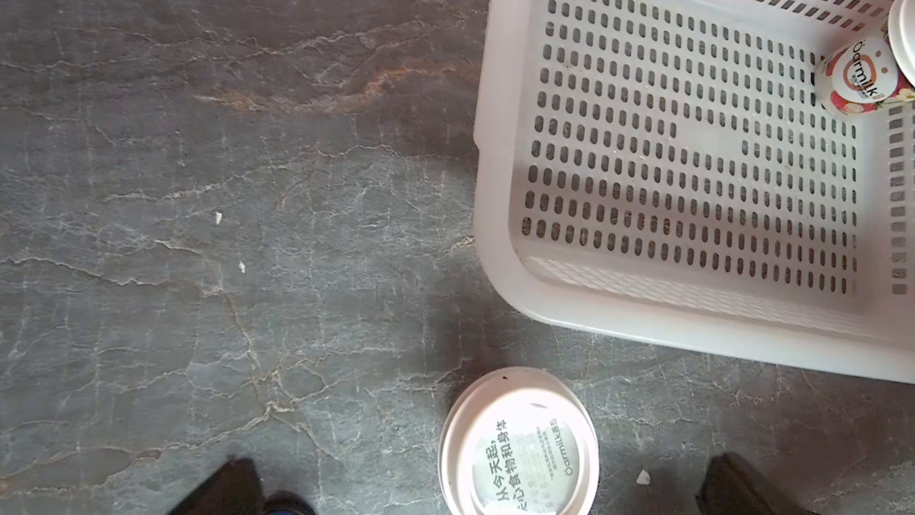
Input: Versus the small round white-lidded yogurt cup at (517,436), is the basket at (898,243) closer or farther in camera depth?
Output: farther
Input: If the gripper moves right, does it get farther from the basket at (898,243)? Write 1 for yes and 0 for no.
Output: 0
Input: Across the image, toward the basket at (898,243), which way does the small round white-lidded yogurt cup need to go? Left or right?
Output: right
